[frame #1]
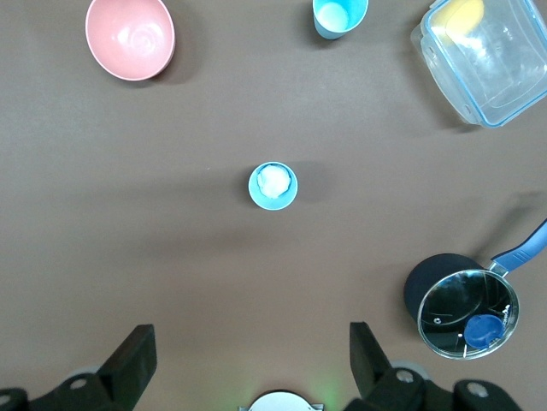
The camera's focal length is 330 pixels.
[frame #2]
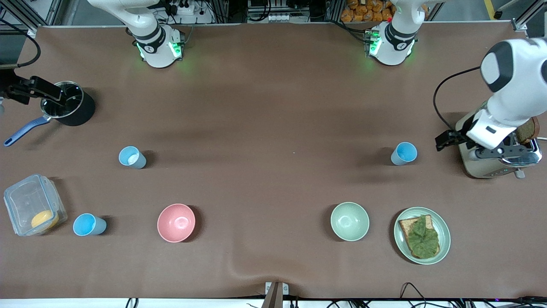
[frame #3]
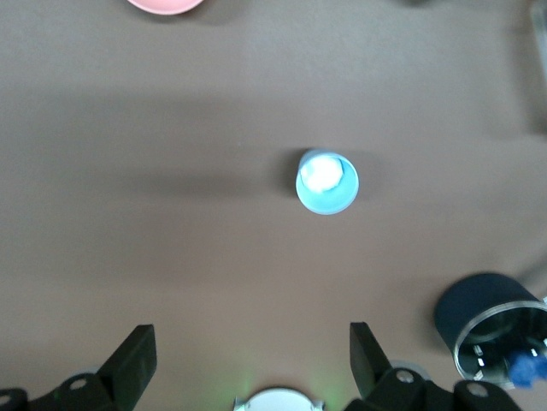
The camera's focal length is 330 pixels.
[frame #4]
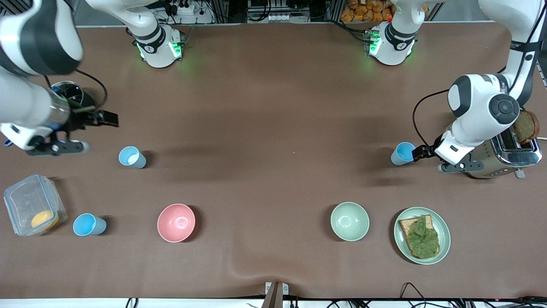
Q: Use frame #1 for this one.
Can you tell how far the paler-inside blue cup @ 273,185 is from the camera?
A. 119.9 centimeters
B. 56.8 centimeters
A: B. 56.8 centimeters
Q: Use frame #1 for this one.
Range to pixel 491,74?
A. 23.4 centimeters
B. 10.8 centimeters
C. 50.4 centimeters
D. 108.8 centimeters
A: C. 50.4 centimeters
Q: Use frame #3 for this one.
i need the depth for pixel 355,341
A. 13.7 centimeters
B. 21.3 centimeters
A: A. 13.7 centimeters
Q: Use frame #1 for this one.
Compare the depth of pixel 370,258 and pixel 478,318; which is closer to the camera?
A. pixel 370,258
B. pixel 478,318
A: B. pixel 478,318
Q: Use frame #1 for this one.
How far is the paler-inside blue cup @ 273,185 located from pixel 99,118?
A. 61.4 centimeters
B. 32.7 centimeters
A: B. 32.7 centimeters
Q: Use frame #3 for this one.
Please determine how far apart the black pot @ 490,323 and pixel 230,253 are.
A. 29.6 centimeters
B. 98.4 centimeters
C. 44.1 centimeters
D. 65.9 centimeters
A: C. 44.1 centimeters
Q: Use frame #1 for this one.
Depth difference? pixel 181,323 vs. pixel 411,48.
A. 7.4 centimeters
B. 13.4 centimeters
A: B. 13.4 centimeters
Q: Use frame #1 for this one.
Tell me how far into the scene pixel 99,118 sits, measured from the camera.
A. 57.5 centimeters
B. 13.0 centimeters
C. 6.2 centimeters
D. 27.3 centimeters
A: A. 57.5 centimeters
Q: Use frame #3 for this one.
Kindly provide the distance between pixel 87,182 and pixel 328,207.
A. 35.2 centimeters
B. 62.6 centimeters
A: A. 35.2 centimeters
